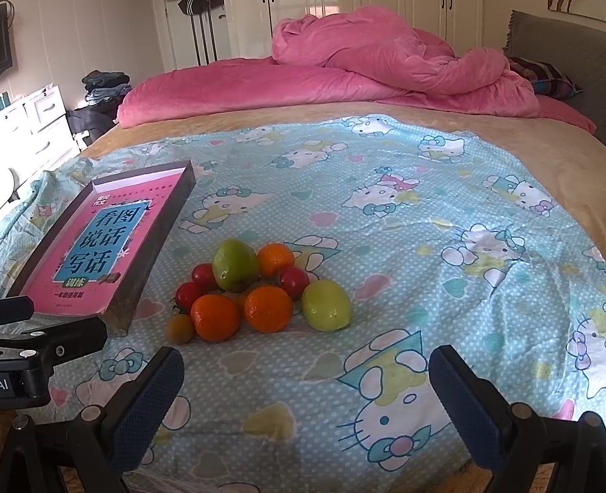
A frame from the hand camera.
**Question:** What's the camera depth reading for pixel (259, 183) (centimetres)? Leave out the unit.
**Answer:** 43

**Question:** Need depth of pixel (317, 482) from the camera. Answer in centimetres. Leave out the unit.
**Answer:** 15

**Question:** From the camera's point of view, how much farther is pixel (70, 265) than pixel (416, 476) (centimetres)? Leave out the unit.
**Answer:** 17

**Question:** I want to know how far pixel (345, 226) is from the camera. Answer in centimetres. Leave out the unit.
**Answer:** 34

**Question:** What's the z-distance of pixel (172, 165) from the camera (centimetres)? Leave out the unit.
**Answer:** 45

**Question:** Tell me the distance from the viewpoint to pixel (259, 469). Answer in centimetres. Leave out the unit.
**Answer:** 16

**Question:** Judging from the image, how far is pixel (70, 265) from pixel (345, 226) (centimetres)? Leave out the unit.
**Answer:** 38

